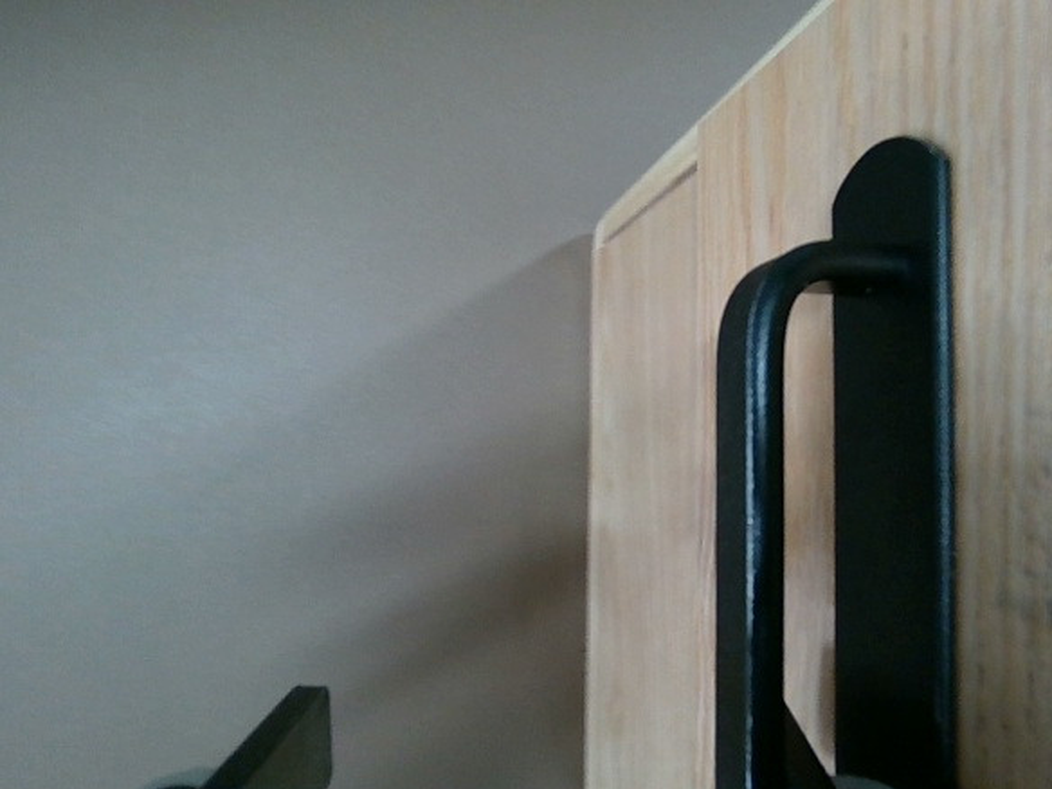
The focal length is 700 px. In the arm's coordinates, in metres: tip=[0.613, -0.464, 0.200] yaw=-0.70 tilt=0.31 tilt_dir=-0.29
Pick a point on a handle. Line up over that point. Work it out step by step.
Handle: at (748, 539)
Where the gripper would land: (444, 531)
Error right in the picture ≈ 0.024 m
Error up in the picture ≈ 0.038 m
Picture right, in the arm's axes = (cos(yaw), sin(yaw)) = (cos(-0.70), sin(-0.70)) = (0.765, -0.644)
Picture up, in the arm's axes = (-sin(yaw), cos(yaw)) = (0.644, 0.765)
Move = error right * picture right + error up * picture up = 0.024 * (0.765, -0.644) + 0.038 * (0.644, 0.765) = (0.043, 0.014) m
Goal = tip + move = (0.613, -0.464) + (0.043, 0.014) = (0.656, -0.450) m
Length of the move = sqrt(0.043^2 + 0.014^2) = 0.045 m
Lined up to begin with (within 0.02 m)? 0.045 >= 0.02, so no
